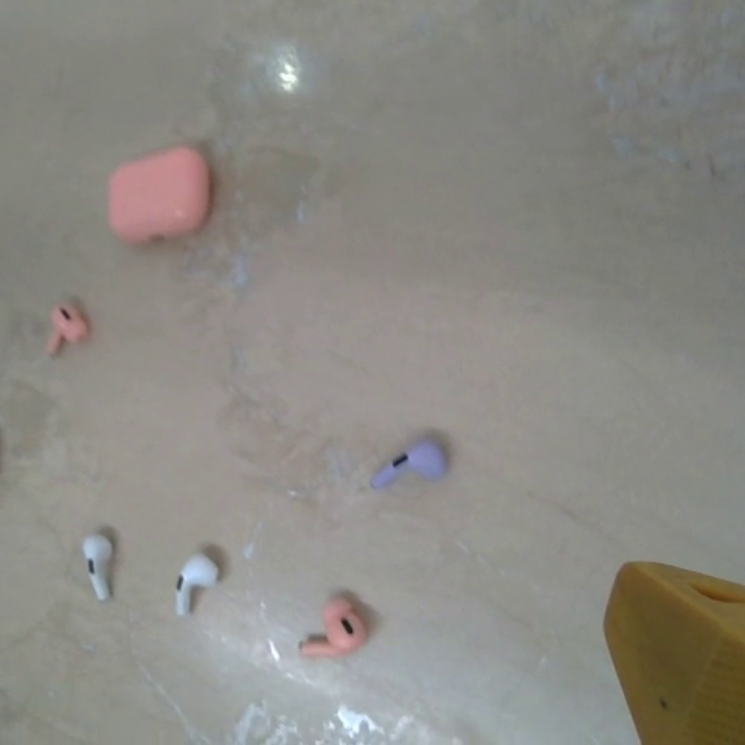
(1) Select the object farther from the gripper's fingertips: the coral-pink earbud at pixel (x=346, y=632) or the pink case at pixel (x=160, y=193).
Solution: the pink case
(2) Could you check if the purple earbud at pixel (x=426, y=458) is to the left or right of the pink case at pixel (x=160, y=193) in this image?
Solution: right
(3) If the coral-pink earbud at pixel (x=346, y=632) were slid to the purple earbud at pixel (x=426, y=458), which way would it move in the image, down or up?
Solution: up
